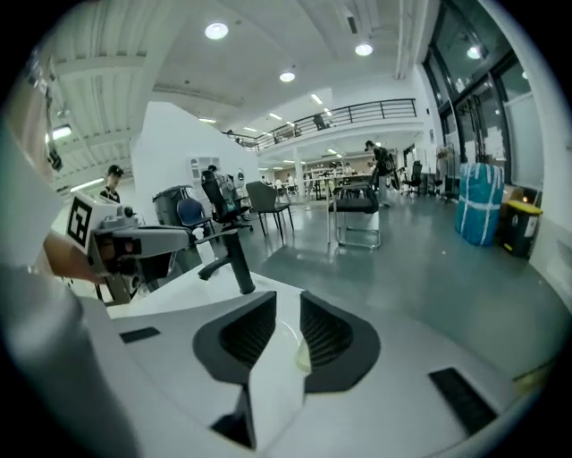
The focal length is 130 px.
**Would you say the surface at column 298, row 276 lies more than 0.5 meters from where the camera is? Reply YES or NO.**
YES

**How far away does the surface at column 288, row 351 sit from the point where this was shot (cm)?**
18.7 centimeters from the camera.

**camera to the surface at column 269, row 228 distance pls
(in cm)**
I'd say 239.2 centimeters.

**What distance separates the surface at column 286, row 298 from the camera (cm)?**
Roughly 30.6 centimeters from the viewpoint.

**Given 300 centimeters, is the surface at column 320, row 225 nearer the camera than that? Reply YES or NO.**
YES

